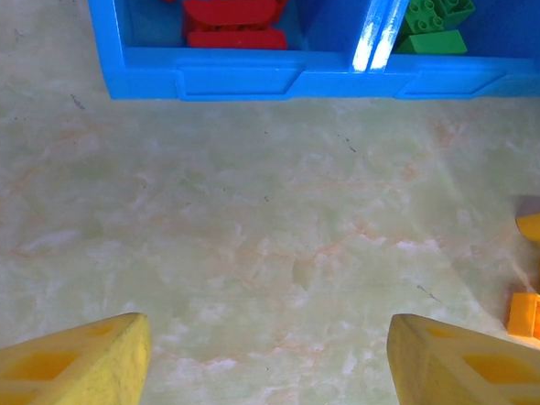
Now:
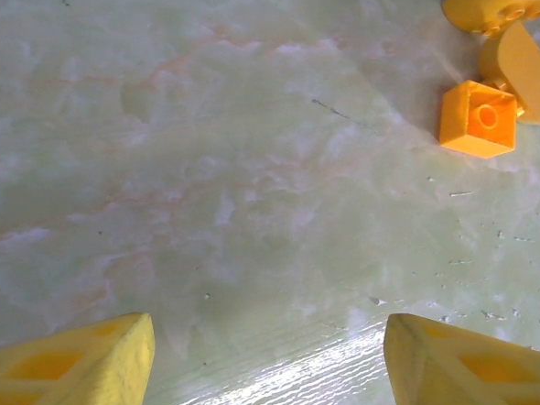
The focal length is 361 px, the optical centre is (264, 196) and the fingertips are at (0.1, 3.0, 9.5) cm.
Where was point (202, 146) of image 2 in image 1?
[340, 312]
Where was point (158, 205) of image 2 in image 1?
[307, 353]
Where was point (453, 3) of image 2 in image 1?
[525, 221]
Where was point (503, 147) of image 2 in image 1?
out of view
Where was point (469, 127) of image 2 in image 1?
[534, 330]
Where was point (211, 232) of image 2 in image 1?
[339, 379]
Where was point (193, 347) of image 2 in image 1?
out of view
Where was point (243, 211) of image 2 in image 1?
[362, 365]
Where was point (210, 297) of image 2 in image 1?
out of view
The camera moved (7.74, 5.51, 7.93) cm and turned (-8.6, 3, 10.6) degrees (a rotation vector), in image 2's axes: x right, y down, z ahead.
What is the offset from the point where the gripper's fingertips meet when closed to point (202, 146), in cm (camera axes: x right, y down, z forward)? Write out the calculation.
In image 1: (340, 312)
Lens distortion: small
Without the rotation = (340, 312) rotated by (8.6, -3, -10.6) degrees = (333, 241)
Disparity in x = 333 − 202 = 131 px
Pixels from centre = 333 − 264 = 69 px
Depth = (focal length × move right − pixels from centre × move ahead) / disparity = (361 × 7.74 − 69 × 7.93) / 131 = (2794.14 − 547.17) / 131 = 2246.97 / 131 = 17.2 cm
Right of the camera = (x − centre x) × depth / focal length = (202 − 264) × 17.2 / 361 = -3.0 cm
Down from the camera = (y − centre y) × depth / focal length = (146 − 196) × 17.2 / 361 = -2.4 cm
From the fingertips = (right, down, depth) − fingertips = (-3.0, -2.4, 17.2) − (0.1, 3.0, 9.5) = (-3.1, -5.4, 7.7) cm
Between the fingers? no
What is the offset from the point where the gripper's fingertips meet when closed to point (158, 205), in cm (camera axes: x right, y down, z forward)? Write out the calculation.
In image 1: (307, 353)
Lens distortion: small
Without the rotation = (307, 353) rotated by (8.6, -3, -10.6) degrees = (308, 283)
Disparity in x = 308 − 158 = 150 px
Pixels from centre = 308 − 264 = 44 px
Depth = (focal length × move right − pixels from centre × move ahead) / disparity = (361 × 7.74 − 44 × 7.93) / 150 = (2794.14 − 348.92) / 150 = 2445.22 / 150 = 16.3 cm
Right of the camera = (x − centre x) × depth / focal length = (158 − 264) × 16.3 / 361 = -4.8 cm
Down from the camera = (y − centre y) × depth / focal length = (205 − 196) × 16.3 / 361 = 0.4 cm
From the fingertips = (right, down, depth) − fingertips = (-4.8, 0.4, 16.3) − (0.1, 3.0, 9.5) = (-4.9, -2.6, 6.8) cm
Between the fingers? no
